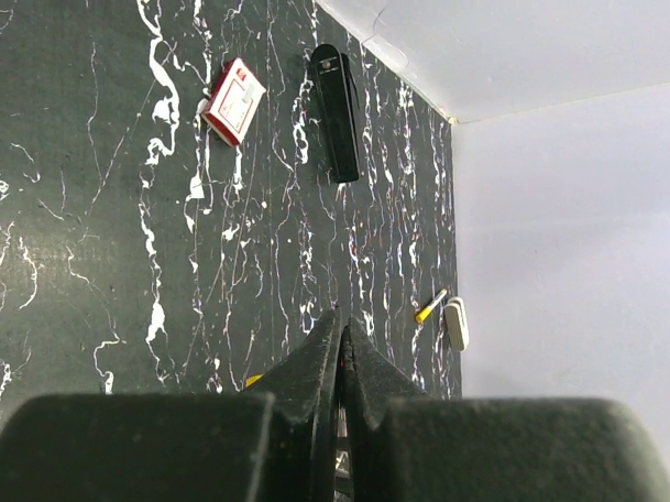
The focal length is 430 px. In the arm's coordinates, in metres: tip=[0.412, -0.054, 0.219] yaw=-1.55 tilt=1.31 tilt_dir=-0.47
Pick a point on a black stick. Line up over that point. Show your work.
Black stick: at (336, 113)
Where the gripper would land: (47, 323)
Error right in the image ≈ 0.268 m
Error up in the image ≈ 0.245 m
Image right, in the arm's axes = (cos(yaw), sin(yaw)) = (cos(-1.55), sin(-1.55)) = (0.021, -1.000)
Image up, in the arm's axes = (-sin(yaw), cos(yaw)) = (1.000, 0.021)
Move = error right × image right + error up × image up = 0.268 × (0.021, -1.000) + 0.245 × (1.000, 0.021) = (0.251, -0.263) m
Goal = tip + move = (0.412, -0.054) + (0.251, -0.263) = (0.663, -0.317) m
Length of the move = √(0.251² + (-0.263)²) = 0.364 m
Lined up to begin with (within 0.02 m)? 0.364 ≥ 0.02, so no
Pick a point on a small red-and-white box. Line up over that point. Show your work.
Small red-and-white box: at (232, 101)
Where the gripper would land: (47, 323)
Error right in the image ≈ 0.118 m
Error up in the image ≈ 0.191 m
Image right, in the arm's axes = (cos(yaw), sin(yaw)) = (cos(-1.55), sin(-1.55)) = (0.021, -1.000)
Image up, in the arm's axes = (-sin(yaw), cos(yaw)) = (1.000, 0.021)
Move = error right × image right + error up × image up = 0.118 × (0.021, -1.000) + 0.191 × (1.000, 0.021) = (0.193, -0.114) m
Goal = tip + move = (0.412, -0.054) + (0.193, -0.114) = (0.605, -0.168) m
Length of the move = √(0.193² + (-0.114)²) = 0.224 m
Lined up to begin with (within 0.02 m)? 0.224 ≥ 0.02, so no
